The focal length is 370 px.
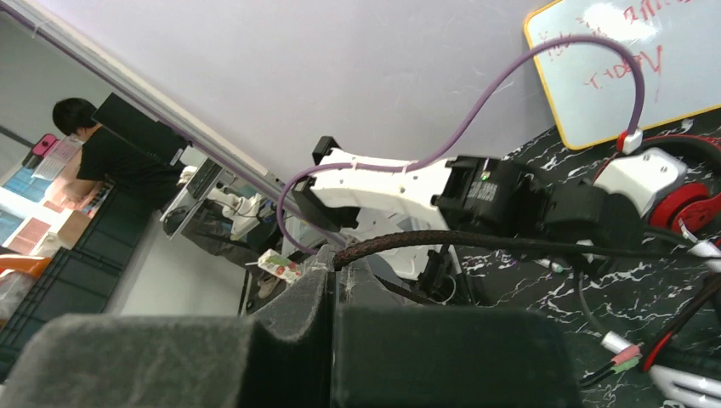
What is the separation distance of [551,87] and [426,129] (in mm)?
269

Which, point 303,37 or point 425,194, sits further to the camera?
point 303,37

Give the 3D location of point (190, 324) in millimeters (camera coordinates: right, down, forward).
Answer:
(-15, 10, 33)

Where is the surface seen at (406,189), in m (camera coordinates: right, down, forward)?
(0.050, -0.020, 0.406)

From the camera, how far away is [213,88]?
2.546 feet

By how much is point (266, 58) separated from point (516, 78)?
52.6 cm

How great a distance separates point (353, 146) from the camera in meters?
0.89

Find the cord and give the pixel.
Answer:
(476, 240)

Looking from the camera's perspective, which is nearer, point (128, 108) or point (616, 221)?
point (616, 221)

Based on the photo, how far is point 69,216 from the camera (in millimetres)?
2099

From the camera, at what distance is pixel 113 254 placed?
2163mm

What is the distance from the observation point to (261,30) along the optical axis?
69.7cm

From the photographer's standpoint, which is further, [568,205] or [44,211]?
[44,211]

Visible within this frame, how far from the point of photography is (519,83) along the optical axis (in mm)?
795

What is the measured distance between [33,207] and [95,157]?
0.44 metres

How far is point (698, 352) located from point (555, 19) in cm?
57.9

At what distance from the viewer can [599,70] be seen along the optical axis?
26.31 inches

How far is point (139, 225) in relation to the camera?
239.1 cm
